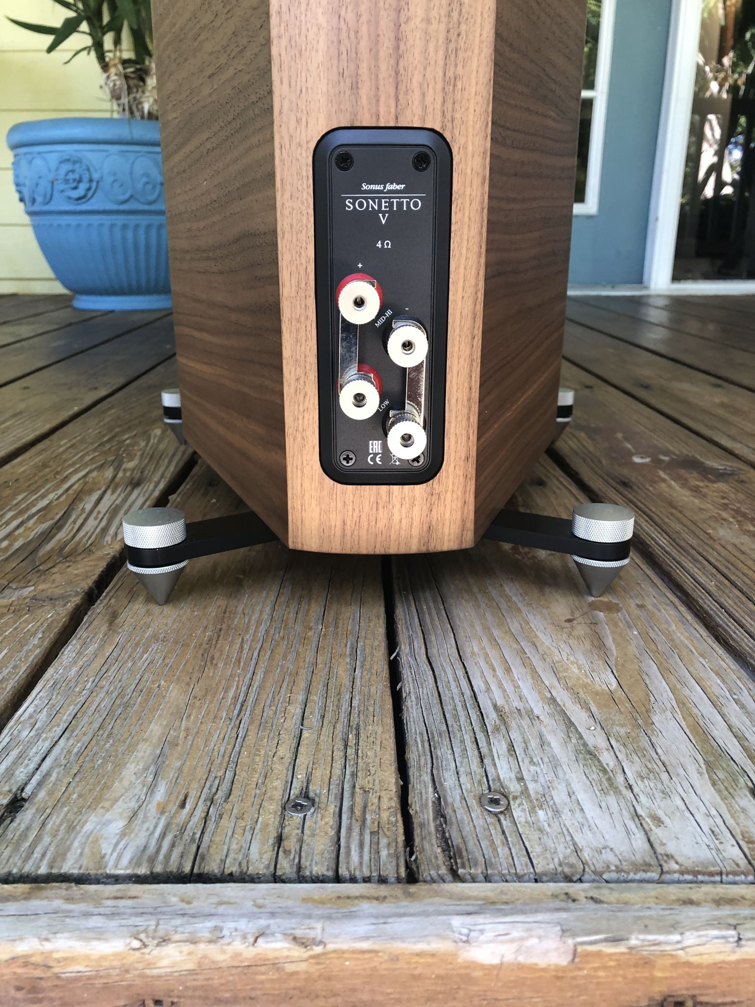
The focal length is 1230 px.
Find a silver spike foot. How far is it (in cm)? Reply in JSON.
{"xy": [156, 538], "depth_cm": 66.3}
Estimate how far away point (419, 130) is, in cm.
61.4
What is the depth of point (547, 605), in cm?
67.6
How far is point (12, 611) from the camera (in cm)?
66.9
